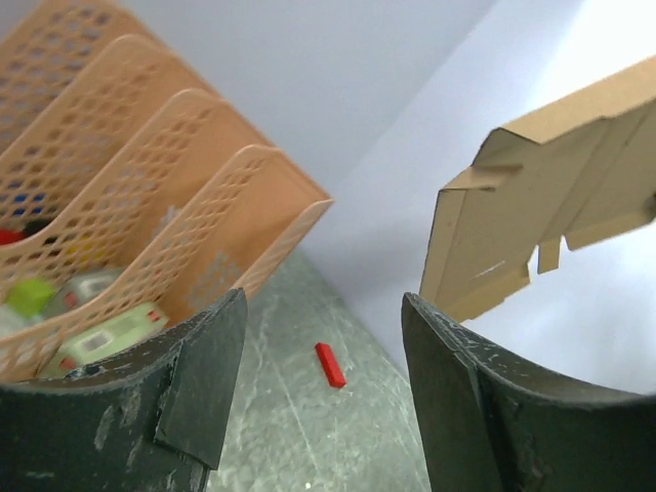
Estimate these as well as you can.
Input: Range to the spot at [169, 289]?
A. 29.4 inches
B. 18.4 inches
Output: B.
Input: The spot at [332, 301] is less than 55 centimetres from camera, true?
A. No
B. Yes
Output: A.
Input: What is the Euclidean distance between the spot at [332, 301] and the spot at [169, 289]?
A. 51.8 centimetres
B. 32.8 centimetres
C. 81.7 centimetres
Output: A.
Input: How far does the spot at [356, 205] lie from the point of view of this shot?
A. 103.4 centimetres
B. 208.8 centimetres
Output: A.
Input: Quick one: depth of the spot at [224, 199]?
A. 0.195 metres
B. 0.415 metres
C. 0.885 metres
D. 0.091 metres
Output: B.
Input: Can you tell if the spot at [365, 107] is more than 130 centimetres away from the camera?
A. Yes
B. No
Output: B.
